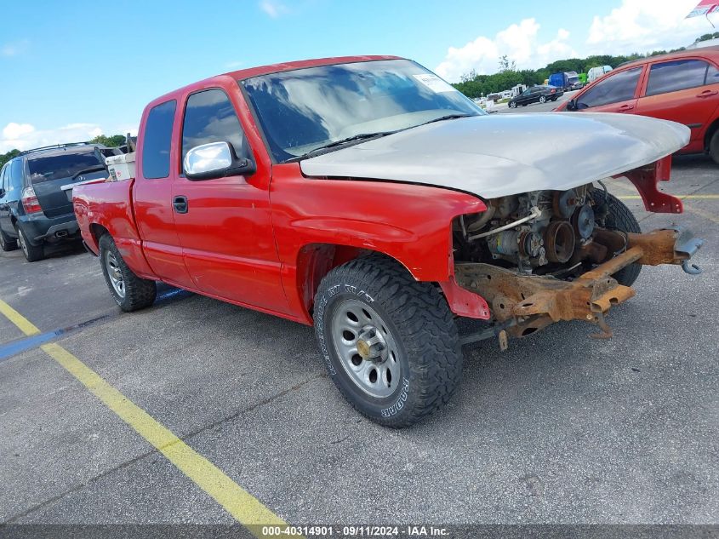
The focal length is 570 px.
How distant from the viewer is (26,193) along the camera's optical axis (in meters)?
9.69

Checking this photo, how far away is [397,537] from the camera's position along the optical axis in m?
2.24

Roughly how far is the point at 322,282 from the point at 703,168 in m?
7.52

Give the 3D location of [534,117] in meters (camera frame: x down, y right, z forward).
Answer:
(-0.87, 1.00, 3.27)

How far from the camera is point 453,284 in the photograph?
259 cm

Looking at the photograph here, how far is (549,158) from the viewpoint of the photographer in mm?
2559

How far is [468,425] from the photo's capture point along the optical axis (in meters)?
2.88

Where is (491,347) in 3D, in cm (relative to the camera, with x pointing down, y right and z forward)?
(50, 84, 366)

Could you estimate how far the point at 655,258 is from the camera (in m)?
3.29

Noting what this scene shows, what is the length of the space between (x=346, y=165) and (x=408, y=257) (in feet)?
2.13

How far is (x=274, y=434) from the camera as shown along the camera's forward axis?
3074 millimetres

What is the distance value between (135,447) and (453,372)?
5.97 ft

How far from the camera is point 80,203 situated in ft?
19.4

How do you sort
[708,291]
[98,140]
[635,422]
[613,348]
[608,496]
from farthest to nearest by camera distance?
1. [98,140]
2. [708,291]
3. [613,348]
4. [635,422]
5. [608,496]

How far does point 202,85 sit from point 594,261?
2799 mm

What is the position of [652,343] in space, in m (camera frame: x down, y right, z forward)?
(0.44, 1.76, 3.43)

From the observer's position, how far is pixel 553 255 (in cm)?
302

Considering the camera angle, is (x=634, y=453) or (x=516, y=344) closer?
(x=634, y=453)

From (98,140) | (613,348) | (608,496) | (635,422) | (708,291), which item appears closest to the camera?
(608,496)

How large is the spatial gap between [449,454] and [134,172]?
145 inches

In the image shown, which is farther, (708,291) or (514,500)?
(708,291)

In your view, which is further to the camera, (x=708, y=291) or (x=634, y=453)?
(x=708, y=291)

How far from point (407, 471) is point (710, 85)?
759 centimetres
